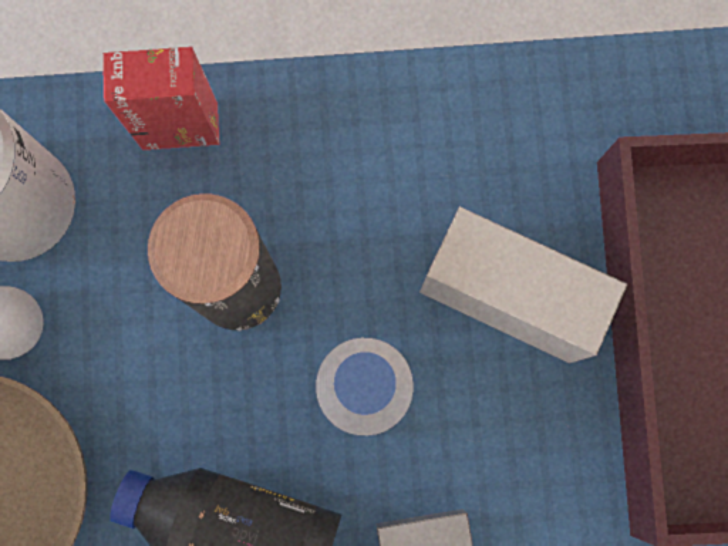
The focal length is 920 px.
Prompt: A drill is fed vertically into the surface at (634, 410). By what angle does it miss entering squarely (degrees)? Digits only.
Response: 90

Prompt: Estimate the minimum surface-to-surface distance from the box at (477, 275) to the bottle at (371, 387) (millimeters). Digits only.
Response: 45

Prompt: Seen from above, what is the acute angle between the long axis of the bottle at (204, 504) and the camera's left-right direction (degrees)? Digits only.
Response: 18

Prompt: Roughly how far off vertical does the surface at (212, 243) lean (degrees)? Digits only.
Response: 90

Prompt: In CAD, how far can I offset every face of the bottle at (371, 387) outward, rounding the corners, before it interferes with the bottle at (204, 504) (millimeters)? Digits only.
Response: 45

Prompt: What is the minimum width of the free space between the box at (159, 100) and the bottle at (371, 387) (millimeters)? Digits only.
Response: 155

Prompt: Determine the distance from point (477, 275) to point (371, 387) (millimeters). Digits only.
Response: 101

